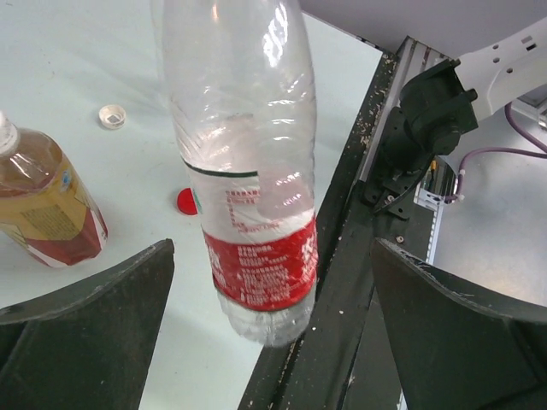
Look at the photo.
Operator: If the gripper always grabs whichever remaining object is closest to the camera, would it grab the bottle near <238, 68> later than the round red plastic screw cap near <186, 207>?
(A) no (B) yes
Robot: A
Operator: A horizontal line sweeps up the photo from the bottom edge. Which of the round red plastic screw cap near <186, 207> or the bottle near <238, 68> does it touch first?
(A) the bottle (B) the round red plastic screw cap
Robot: B
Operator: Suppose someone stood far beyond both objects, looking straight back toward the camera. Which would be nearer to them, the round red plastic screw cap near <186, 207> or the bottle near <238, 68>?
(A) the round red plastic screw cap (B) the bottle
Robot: A
